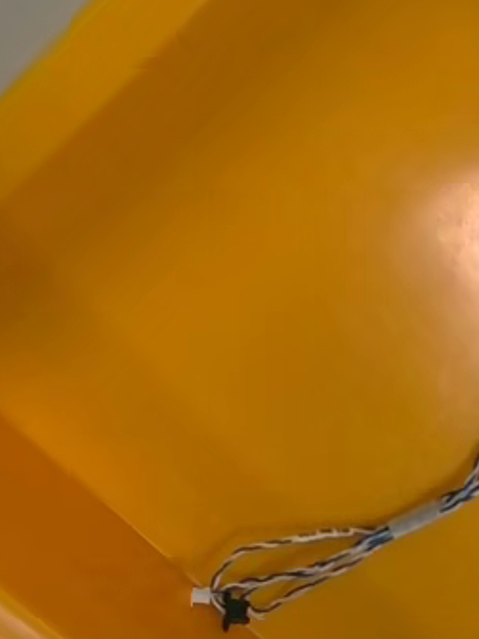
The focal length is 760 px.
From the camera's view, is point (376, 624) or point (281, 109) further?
point (376, 624)

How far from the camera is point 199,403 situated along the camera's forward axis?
0.26 metres

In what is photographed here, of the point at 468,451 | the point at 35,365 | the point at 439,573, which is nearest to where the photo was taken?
the point at 35,365

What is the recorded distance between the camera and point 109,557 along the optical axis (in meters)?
0.26

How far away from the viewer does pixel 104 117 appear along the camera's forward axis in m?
0.16

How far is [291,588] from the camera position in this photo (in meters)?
0.30

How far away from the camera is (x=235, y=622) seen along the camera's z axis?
0.29m

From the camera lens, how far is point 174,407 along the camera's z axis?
0.858 feet

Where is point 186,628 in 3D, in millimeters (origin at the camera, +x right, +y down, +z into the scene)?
(-19, 111, 271)

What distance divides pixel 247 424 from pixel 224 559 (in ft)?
0.20

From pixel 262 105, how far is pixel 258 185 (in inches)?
0.95

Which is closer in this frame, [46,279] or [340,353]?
[46,279]

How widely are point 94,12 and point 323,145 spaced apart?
0.325 feet

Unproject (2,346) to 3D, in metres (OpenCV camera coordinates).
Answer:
(-0.080, 0.009, 0.246)

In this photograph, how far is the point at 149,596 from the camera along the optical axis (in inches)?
10.38

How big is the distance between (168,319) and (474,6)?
0.13 metres

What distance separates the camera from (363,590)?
0.30 m

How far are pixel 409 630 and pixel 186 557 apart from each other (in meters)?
0.10

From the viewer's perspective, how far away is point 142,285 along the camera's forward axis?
24.3 cm

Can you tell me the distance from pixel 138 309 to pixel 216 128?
6.3cm

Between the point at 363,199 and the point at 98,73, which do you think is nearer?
the point at 98,73

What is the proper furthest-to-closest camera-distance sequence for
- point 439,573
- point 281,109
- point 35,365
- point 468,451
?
point 439,573 → point 468,451 → point 35,365 → point 281,109

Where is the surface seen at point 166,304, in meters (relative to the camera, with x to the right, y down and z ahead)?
(-0.024, -0.005, 0.247)
